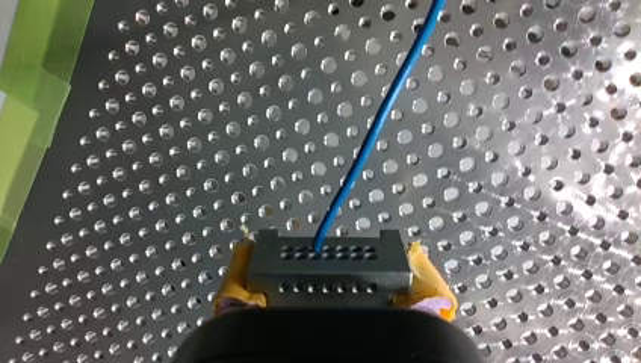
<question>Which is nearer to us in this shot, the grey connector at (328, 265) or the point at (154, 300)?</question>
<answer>the grey connector at (328, 265)</answer>
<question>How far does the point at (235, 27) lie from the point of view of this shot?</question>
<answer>27.9 cm</answer>
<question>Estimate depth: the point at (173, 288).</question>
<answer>31.5 cm</answer>
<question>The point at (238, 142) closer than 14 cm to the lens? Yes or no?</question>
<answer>no</answer>
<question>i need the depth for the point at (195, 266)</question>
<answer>30.7 cm</answer>
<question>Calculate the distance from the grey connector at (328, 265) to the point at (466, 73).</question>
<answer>18.6 cm</answer>
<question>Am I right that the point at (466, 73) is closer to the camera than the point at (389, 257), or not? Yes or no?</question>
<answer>no</answer>
